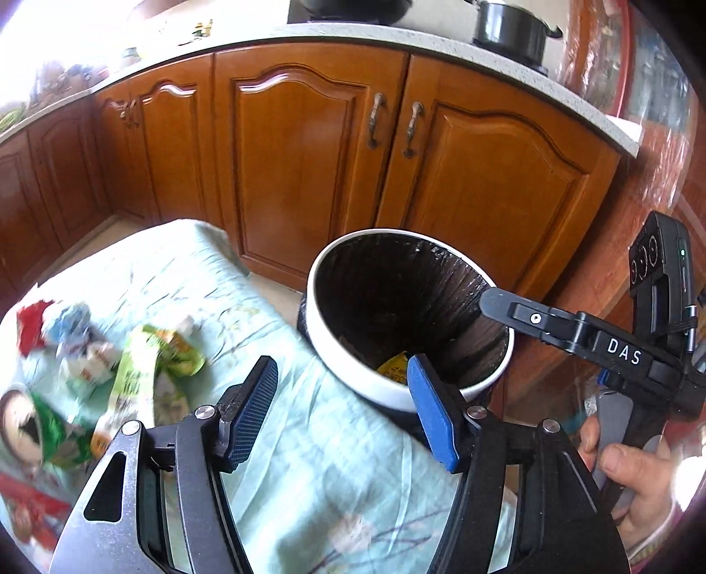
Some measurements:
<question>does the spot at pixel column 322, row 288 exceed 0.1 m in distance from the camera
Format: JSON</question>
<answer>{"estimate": true}</answer>
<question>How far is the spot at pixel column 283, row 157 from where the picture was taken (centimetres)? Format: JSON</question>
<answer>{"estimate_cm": 55.0}</answer>
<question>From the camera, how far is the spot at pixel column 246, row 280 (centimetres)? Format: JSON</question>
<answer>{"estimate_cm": 27.3}</answer>
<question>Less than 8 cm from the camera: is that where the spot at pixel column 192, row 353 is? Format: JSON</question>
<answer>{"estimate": false}</answer>
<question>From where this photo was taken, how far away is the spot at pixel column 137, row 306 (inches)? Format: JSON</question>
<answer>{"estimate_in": 8.5}</answer>
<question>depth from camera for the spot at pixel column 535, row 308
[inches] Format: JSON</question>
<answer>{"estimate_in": 4.3}</answer>
